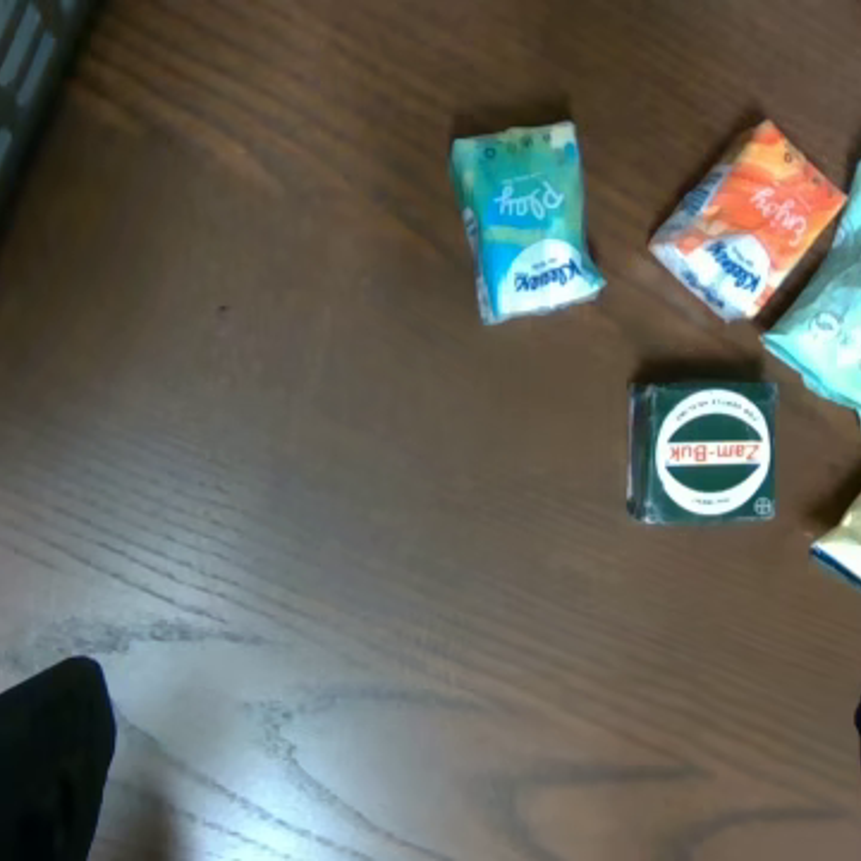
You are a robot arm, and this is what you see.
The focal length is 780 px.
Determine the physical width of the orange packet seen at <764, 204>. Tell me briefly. The orange packet seen at <764, 204> measures 73 mm across.
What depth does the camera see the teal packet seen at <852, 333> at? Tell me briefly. The camera is separated from the teal packet seen at <852, 333> by 341 mm.
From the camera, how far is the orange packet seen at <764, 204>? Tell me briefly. Measured from the camera, the orange packet seen at <764, 204> is 332 mm away.
